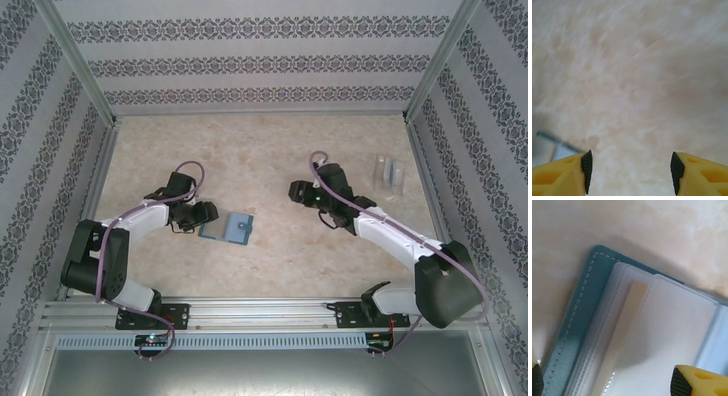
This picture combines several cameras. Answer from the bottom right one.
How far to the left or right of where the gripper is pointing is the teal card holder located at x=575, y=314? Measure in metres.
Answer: Left by 0.014 metres
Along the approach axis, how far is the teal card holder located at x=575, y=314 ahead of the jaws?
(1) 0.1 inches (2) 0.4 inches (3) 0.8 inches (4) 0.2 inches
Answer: (3)
